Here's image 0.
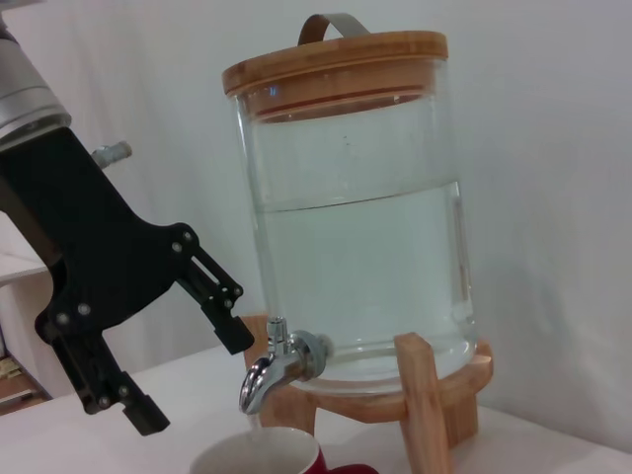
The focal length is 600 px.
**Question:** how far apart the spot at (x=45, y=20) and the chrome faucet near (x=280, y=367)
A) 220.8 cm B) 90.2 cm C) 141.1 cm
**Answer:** C)

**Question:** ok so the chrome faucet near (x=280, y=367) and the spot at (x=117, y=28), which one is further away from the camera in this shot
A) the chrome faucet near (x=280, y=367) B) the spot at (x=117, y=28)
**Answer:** B)

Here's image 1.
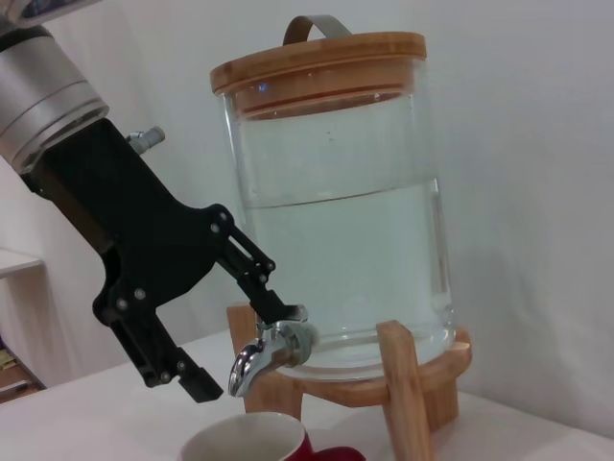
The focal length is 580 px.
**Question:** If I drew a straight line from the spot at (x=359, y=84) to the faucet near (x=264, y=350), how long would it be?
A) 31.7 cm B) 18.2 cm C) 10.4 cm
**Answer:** B)

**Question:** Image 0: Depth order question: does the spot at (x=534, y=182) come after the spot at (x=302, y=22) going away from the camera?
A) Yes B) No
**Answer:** B)

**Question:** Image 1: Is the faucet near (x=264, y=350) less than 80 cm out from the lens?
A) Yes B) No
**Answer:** A)

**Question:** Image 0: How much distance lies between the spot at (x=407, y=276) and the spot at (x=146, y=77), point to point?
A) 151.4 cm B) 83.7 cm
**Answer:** B)

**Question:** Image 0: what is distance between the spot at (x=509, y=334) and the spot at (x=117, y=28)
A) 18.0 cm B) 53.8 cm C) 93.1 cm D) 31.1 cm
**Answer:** C)

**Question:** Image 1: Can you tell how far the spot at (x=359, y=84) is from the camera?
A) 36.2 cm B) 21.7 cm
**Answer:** A)

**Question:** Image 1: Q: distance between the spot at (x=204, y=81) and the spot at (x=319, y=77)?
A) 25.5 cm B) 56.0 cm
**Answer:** B)

